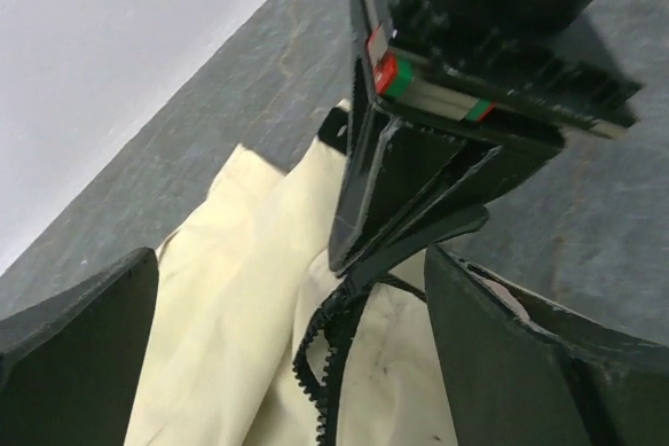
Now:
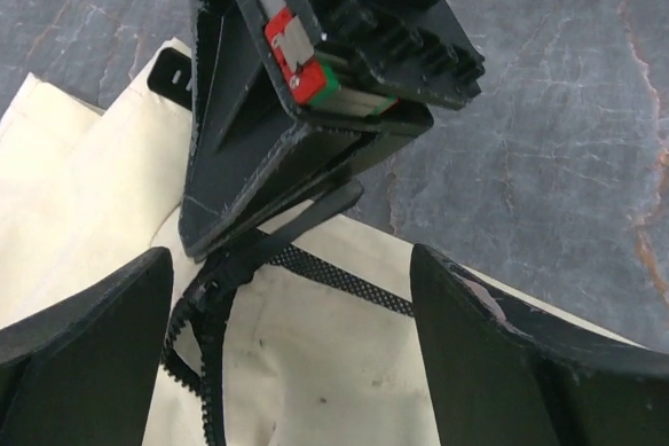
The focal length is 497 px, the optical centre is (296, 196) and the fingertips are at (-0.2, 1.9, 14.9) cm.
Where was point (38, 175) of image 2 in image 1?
[231, 223]
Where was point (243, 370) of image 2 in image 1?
[362, 390]
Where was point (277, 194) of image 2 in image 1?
[399, 206]
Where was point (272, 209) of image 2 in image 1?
[401, 226]
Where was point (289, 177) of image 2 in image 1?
[402, 184]
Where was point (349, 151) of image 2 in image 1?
[464, 165]
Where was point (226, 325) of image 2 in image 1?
[352, 341]
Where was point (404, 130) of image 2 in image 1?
[521, 145]
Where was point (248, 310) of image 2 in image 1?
[373, 331]
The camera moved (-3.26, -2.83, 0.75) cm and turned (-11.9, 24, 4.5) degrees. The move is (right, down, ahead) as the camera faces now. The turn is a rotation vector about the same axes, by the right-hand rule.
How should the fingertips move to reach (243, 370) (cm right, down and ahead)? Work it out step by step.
Same point in image 1: (362, 390)
Lens distortion: small
With the camera's turn undone = (362, 390) rotated by (11.9, -24, -4.5) degrees = (162, 284)
Disparity in y = 284 − 370 = -86 px
Pixels from centre = 284 − 196 = 88 px
Depth = (focal length × move down − pixels from centre × move ahead) ÷ disparity = (497 × (-2.83) − 88 × 0.75) ÷ (-86) = (-1406.51 − 66) ÷ (-86) = -1472.51 ÷ (-86) = 17.1 cm
Right of the camera = (x − centre x) × depth ÷ focal length = (243 − 296) × 17.1 ÷ 497 = -1.8 cm
Down from the camera = (y − centre y) × depth ÷ focal length = (370 − 196) × 17.1 ÷ 497 = 6.0 cm
Offset = (right, down, depth) − fingertips = (-1.8, 6.0, 17.1) − (-0.2, 1.9, 14.9) = (-1.6, 4.1, 2.2) cm
Between the fingers? no
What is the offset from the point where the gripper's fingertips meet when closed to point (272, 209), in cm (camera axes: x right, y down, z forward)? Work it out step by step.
Same point in image 1: (401, 226)
Lens distortion: small
With the camera's turn undone = (401, 226) rotated by (11.9, -24, -4.5) degrees = (187, 121)
Disparity in y = 121 − 209 = -88 px
Pixels from centre = 121 − 196 = -75 px
Depth = (focal length × move down − pixels from centre × move ahead) ÷ disparity = (497 × (-2.83) − (-75) × 0.75) ÷ (-88) = (-1406.51 − (-56.25)) ÷ (-88) = -1350.26 ÷ (-88) = 15.3 cm
Right of the camera = (x − centre x) × depth ÷ focal length = (272 − 296) × 15.3 ÷ 497 = -0.7 cm
Down from the camera = (y − centre y) × depth ÷ focal length = (209 − 196) × 15.3 ÷ 497 = 0.4 cm
Offset = (right, down, depth) − fingertips = (-0.7, 0.4, 15.3) − (-0.2, 1.9, 14.9) = (-0.5, -1.5, 0.4) cm
Between the fingers? maybe
